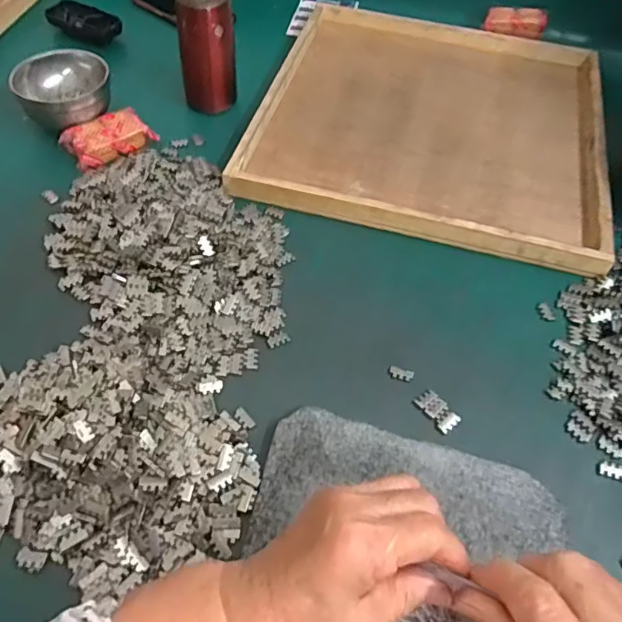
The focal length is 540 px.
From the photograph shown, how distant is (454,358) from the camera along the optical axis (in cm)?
49.1

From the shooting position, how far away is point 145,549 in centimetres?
37.3

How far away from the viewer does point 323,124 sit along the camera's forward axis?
671 millimetres

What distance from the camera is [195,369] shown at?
46.8 centimetres

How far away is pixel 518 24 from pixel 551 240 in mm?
393

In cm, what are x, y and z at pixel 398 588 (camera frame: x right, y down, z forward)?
(4.4, 14.0, 28.2)

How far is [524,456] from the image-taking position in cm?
44.1

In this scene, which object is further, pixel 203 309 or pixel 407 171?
pixel 407 171

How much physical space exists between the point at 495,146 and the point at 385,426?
15.29 inches

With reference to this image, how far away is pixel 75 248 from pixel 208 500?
0.284 m

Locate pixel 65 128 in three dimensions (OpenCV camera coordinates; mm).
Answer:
(-280, -208, 604)

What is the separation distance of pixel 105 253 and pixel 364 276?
9.97 inches

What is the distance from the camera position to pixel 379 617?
27.0cm

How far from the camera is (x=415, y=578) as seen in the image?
0.287 metres

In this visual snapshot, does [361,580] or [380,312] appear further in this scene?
[380,312]

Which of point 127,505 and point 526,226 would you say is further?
point 526,226

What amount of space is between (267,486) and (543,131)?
0.539 metres

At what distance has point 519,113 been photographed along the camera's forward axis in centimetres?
68.9

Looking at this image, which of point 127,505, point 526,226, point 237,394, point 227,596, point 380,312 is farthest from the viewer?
point 526,226

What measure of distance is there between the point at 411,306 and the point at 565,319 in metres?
0.144

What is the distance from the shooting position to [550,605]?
23.8 centimetres

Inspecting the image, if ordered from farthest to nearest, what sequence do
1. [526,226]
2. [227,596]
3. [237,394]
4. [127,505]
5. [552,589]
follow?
[526,226] > [237,394] > [127,505] > [227,596] > [552,589]

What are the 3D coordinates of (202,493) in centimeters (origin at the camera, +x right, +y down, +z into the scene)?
(-7.8, 13.1, 39.1)
